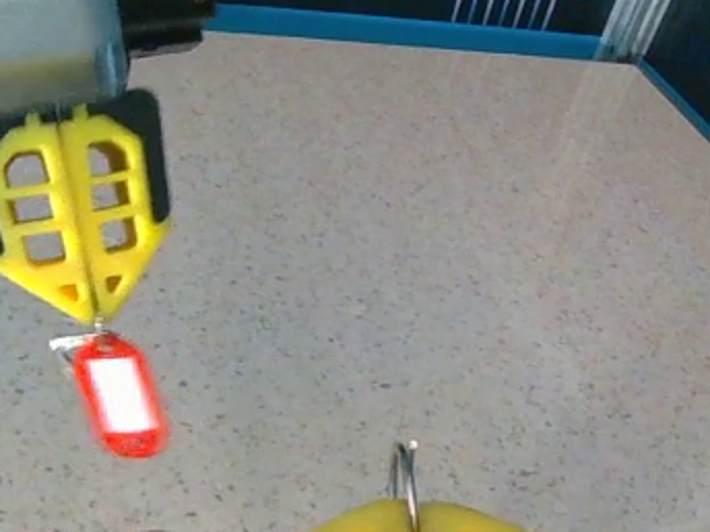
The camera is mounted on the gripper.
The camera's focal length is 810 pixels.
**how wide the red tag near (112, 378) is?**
About 2.1 cm, judging by the image.

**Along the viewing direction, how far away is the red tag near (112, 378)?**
It's about 24.4 cm away.

